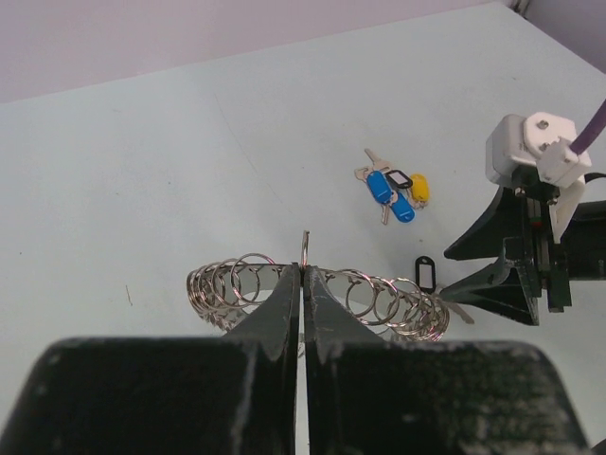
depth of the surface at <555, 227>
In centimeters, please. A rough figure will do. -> Somewhere near 24 cm.
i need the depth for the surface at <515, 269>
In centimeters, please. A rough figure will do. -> That's 26 cm.
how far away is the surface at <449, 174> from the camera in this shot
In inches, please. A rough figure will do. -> Roughly 20 in from the viewpoint.
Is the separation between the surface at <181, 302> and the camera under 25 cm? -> no
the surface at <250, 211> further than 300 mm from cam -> yes
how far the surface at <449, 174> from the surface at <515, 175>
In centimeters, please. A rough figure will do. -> Straight line: 31 cm.
